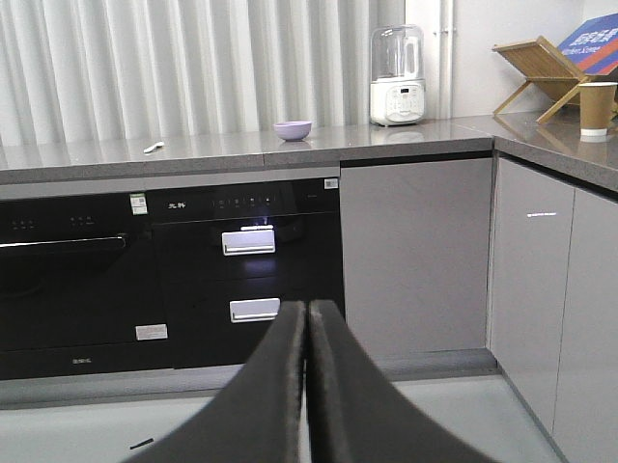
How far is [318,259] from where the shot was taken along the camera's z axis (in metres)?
1.52

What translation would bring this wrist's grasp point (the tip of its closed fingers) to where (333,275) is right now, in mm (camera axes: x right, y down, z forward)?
(77, 161, 1421)

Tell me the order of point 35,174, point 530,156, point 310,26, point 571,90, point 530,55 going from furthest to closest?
1. point 310,26
2. point 530,55
3. point 571,90
4. point 35,174
5. point 530,156

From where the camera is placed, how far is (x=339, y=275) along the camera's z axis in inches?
60.71

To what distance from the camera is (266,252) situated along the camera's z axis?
151.0cm

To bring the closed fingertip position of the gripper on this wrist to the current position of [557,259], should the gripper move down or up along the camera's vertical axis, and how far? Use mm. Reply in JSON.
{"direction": "down", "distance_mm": 71}

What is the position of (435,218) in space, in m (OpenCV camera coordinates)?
(0.388, 0.007, 1.484)

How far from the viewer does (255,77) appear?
1951 millimetres

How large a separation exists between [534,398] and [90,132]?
192.6 cm

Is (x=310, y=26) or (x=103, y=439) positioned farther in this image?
(x=310, y=26)

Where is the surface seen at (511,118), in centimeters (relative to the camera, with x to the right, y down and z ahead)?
(75.6, -37.0, 181.0)

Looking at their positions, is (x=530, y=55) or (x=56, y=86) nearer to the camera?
(x=530, y=55)

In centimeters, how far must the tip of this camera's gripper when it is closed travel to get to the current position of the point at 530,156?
123.3

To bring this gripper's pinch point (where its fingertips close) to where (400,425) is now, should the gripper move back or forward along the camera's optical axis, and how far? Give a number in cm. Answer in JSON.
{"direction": "back", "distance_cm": 5.3}

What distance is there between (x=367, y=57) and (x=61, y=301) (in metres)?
1.43

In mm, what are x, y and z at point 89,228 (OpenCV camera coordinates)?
(-670, 36, 1466)

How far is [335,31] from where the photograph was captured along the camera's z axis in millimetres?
1896

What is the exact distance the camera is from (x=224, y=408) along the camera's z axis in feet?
0.23

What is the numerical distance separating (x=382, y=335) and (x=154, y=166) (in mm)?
910

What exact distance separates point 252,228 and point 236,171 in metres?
0.19

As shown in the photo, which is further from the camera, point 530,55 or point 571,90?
point 530,55

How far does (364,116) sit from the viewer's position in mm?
2023

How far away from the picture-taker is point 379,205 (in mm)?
1469

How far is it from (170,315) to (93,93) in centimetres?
101.7

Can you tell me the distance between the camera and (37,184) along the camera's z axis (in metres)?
1.42

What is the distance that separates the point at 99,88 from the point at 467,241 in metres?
1.56

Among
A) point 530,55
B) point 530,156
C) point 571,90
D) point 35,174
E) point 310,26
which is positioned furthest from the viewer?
point 310,26
